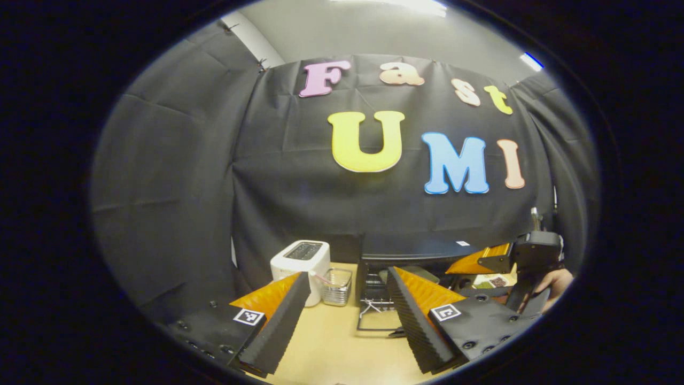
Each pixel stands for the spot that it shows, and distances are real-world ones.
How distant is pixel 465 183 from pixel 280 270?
83.6 cm

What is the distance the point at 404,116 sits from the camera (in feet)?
2.31

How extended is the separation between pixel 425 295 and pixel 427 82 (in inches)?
44.28

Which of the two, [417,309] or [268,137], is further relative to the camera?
[268,137]

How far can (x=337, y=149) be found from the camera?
72.2 cm

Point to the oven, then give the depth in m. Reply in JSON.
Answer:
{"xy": [411, 251], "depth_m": 0.403}

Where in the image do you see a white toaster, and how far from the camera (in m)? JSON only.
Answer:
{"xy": [299, 262], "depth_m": 0.407}

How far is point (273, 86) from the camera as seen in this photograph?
32.52 inches

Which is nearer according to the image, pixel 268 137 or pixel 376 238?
pixel 376 238

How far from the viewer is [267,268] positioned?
2.532ft

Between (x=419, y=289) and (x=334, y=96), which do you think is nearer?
(x=419, y=289)

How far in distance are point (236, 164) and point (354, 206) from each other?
63.8 centimetres

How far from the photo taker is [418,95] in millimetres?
700

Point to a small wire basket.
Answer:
(337,286)

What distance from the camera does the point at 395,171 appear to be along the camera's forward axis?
69.1 centimetres

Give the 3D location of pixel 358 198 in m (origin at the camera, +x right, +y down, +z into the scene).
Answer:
(0.069, 0.013, 0.712)

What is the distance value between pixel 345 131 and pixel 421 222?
57.2 cm

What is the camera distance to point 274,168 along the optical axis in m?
0.75

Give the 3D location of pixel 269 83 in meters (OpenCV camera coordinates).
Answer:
(-0.489, -0.856, 0.834)

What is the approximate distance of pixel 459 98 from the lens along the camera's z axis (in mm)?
656
